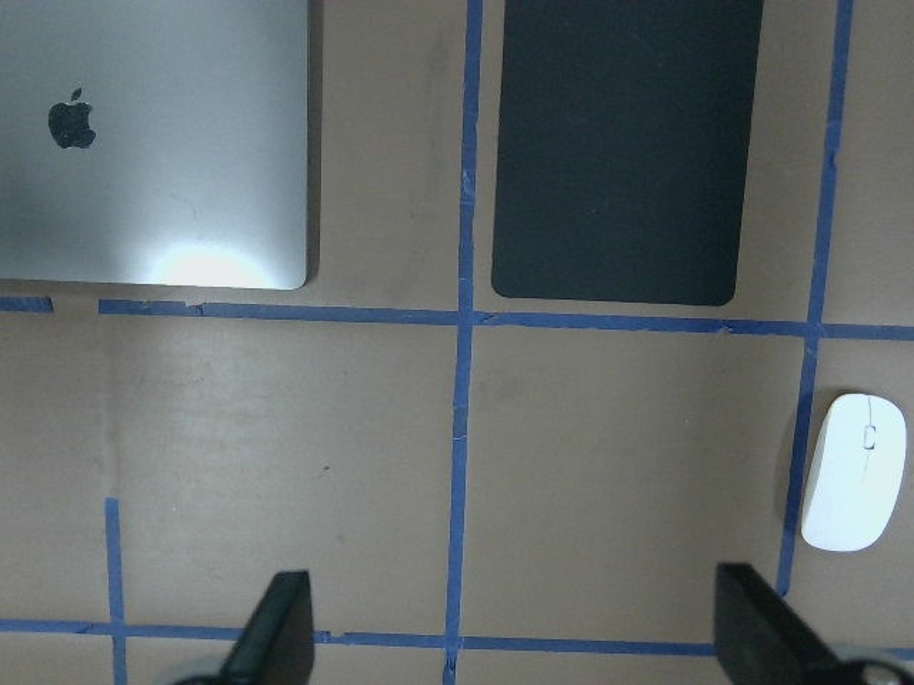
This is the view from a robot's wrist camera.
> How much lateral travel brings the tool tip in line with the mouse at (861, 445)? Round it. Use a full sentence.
Laterally, the mouse at (861, 445) lies away from the gripper tips by 10 inches to the right.
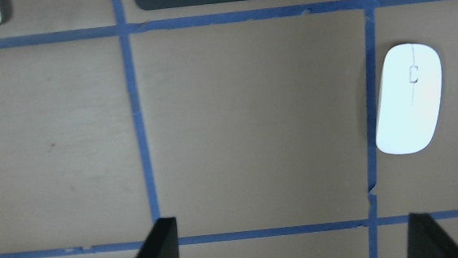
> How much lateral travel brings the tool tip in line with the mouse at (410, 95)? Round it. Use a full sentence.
Laterally, the mouse at (410, 95) lies away from the gripper tips by 5 inches to the right.
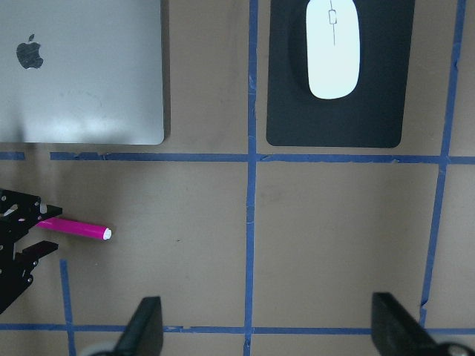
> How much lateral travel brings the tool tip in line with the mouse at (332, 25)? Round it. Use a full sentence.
Laterally, the mouse at (332, 25) lies away from the gripper tips by 3 inches to the right.
